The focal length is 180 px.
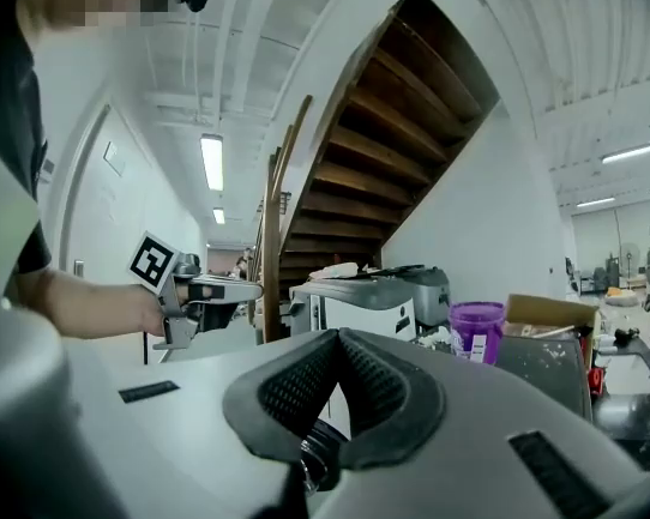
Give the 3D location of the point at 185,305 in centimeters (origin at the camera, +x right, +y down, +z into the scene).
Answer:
(-20.3, 6.9, 22.9)

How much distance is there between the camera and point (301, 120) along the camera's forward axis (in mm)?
1120

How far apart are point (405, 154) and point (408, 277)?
3.387ft

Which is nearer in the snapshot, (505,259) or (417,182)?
(505,259)

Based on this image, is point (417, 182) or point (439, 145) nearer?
point (439, 145)

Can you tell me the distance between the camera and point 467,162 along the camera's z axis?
1.185 m

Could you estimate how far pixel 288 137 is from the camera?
51.55 inches

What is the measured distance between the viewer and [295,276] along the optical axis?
2.074 m

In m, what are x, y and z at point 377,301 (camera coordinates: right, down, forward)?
(0.228, 0.188, 0.773)

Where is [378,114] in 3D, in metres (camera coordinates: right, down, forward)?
(0.318, -0.889, 0.883)

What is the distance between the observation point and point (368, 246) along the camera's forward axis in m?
2.236

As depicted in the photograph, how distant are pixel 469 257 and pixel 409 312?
3.059ft

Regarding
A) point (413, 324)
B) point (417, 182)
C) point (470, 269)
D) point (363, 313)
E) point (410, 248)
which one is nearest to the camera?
point (363, 313)

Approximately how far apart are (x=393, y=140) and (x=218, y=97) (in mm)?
1323

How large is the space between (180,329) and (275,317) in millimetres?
1587

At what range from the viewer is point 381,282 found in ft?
2.784

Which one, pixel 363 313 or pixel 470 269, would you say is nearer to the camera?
pixel 363 313

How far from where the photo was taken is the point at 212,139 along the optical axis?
1.251 meters

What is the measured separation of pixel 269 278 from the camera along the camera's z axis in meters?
1.701

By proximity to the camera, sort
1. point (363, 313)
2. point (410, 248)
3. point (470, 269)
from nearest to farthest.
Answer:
point (363, 313) → point (470, 269) → point (410, 248)

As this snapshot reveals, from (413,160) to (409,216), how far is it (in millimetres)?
615

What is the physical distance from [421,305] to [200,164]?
304.7 centimetres

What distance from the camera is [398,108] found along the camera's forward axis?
3.089 ft
